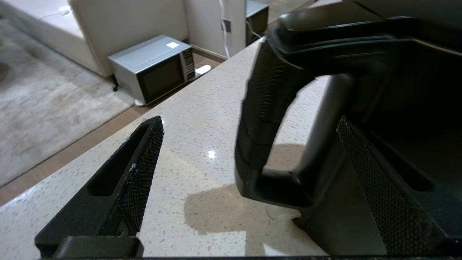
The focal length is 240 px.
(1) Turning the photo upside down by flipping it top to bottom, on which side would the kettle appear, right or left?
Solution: right
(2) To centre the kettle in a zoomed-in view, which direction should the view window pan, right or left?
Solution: right
